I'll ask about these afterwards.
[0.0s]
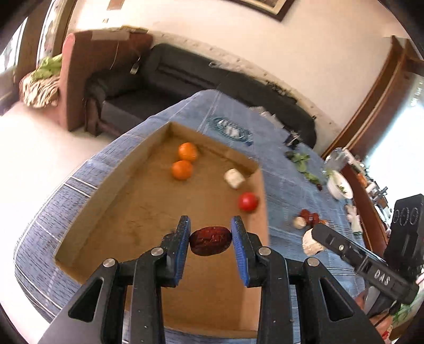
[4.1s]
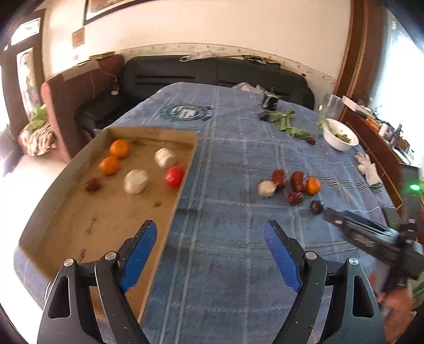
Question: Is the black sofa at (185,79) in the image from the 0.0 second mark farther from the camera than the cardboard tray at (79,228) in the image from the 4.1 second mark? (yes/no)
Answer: yes

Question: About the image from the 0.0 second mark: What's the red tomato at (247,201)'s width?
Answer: 34 mm

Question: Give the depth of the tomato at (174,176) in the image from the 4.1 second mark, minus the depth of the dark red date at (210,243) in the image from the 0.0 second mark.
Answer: 122 mm

